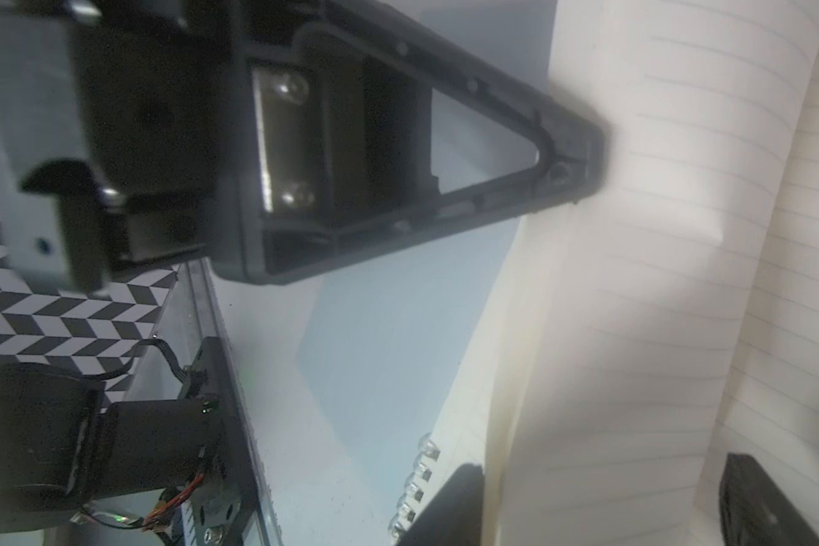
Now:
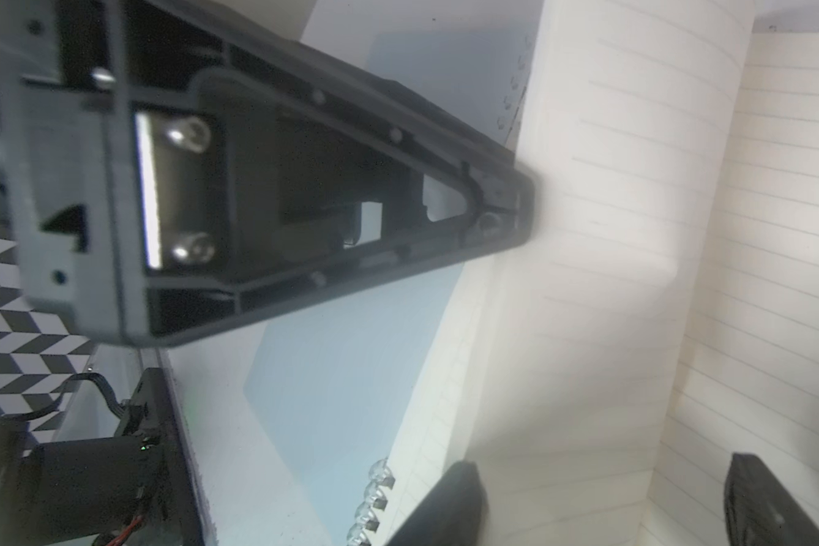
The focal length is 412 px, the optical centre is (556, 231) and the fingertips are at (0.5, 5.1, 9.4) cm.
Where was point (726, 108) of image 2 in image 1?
[803, 67]
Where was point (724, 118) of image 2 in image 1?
[800, 77]
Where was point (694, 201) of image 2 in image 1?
[762, 160]
